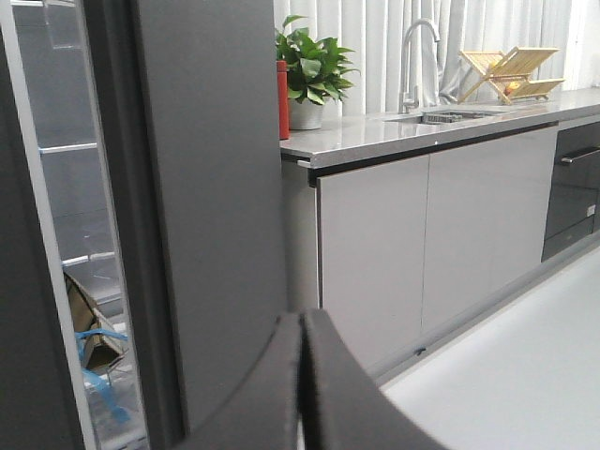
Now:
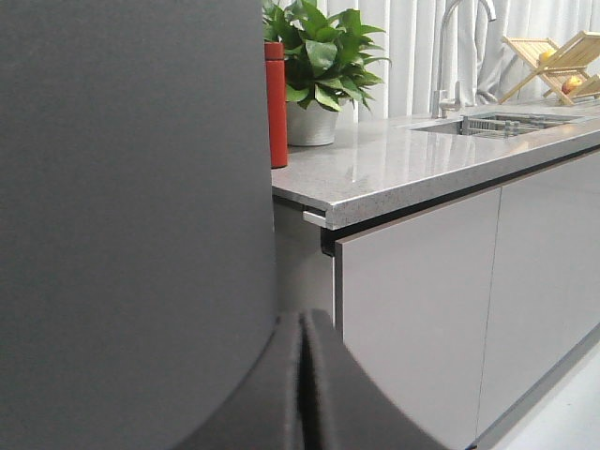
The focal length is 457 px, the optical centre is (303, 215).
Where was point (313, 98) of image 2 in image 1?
[306, 96]
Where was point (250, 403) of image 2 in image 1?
on the gripper
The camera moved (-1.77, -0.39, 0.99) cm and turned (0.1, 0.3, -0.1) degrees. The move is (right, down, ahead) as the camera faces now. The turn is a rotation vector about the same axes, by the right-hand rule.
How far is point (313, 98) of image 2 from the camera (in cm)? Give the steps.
Same point in image 1: (306, 96)
Lens distortion: small
With the camera's turn undone = (306, 96) rotated by (-0.1, -0.3, 0.1) degrees = (304, 97)
Shift in x = 304 - 313 = -9 px, too small to triangulate
Depth by eye ~ 109.5 cm
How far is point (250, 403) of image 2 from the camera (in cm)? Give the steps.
Same point in image 1: it moves with the camera, so can't triangulate
Depth by eye ~ 7.4 cm
